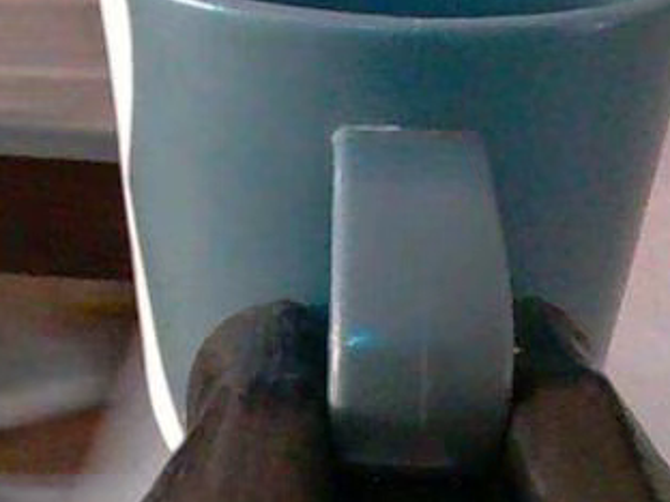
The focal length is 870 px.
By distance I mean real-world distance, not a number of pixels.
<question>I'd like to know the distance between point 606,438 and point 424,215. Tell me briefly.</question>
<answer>The estimated distance from point 424,215 to point 606,438 is 1.0 inches.</answer>
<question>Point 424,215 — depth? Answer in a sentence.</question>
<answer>From where the picture was taken, point 424,215 is about 3.0 inches away.</answer>
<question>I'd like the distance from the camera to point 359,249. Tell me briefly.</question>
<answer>Measured from the camera, point 359,249 is 2.9 inches away.</answer>
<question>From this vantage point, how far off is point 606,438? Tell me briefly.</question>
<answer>In camera coordinates, point 606,438 has a depth of 2.6 inches.</answer>
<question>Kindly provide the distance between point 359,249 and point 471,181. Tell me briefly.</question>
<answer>The estimated distance from point 471,181 to point 359,249 is 0.5 inches.</answer>
